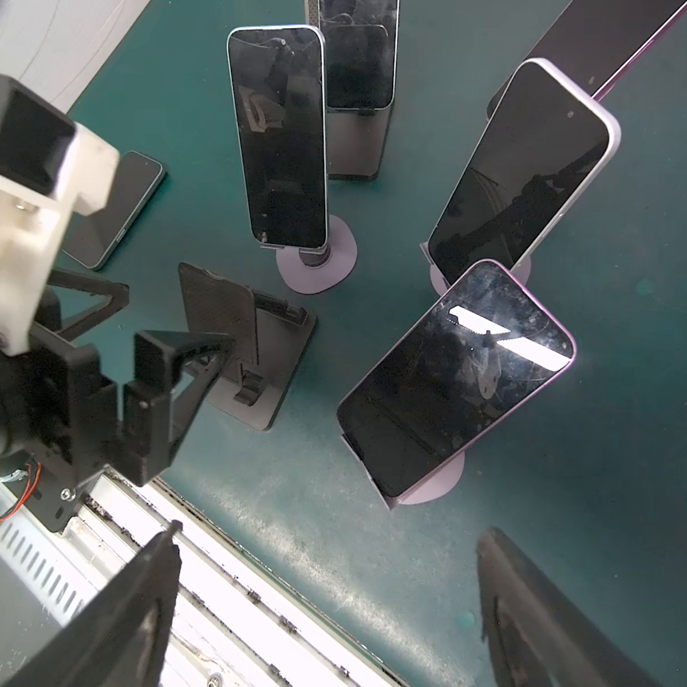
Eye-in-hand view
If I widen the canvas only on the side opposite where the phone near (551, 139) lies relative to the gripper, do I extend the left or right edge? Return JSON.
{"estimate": "left"}
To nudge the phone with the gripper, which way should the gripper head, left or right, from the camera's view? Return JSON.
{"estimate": "right"}
